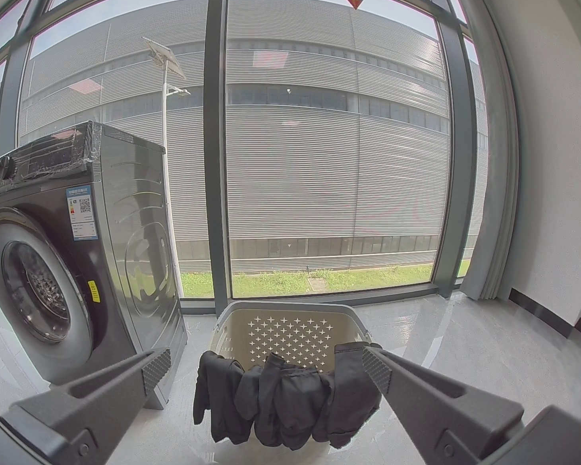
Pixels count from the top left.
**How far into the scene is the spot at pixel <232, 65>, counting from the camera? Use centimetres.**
80.8 centimetres.

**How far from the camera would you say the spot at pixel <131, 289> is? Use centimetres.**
39.8 centimetres.

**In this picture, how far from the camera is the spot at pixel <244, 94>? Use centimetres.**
86.3 centimetres.

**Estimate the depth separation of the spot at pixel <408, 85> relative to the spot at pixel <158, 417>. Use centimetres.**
59.1 centimetres.

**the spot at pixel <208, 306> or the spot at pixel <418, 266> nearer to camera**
The spot at pixel <208, 306>.

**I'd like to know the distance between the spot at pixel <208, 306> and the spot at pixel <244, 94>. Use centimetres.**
110.2 centimetres.

